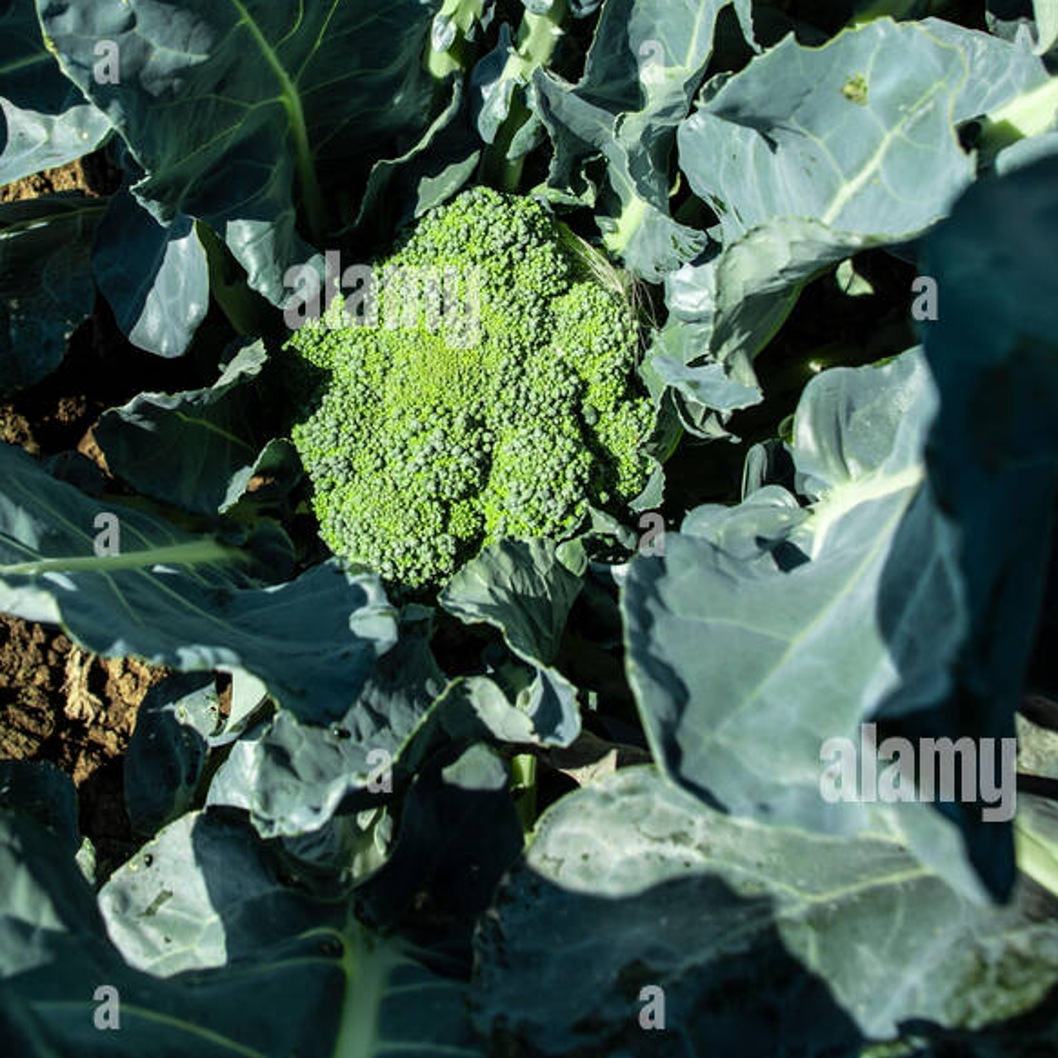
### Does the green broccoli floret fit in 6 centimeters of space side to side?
no

